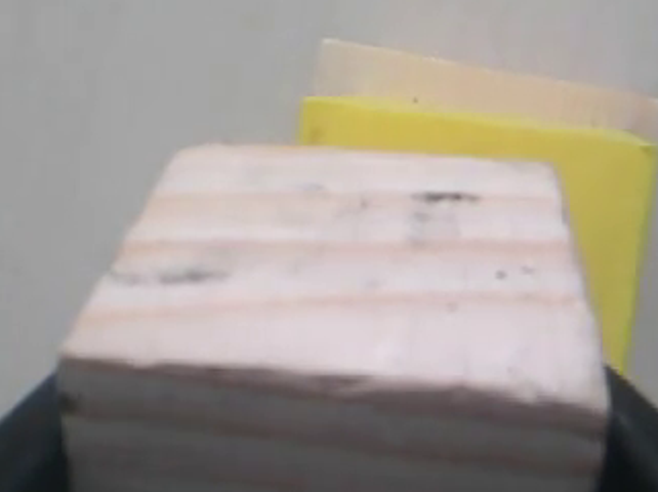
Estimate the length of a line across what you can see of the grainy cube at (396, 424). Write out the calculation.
Physical span ~ 4.5 cm
Opposite edges: (62, 424), (603, 424)
Span in the image = 603 - 62 = 541 px
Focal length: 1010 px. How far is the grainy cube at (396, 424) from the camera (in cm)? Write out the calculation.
Depth = focal length * physical span / span in the image = 1010 * 4.5 / 541 = 8.4 cm
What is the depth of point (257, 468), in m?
0.09
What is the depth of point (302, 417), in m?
0.08
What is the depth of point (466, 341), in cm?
8.6
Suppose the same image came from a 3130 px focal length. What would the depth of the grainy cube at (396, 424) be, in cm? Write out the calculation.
Depth = focal length * physical span / span in the image = 3130 * 4.5 / 541 = 26.0 cm
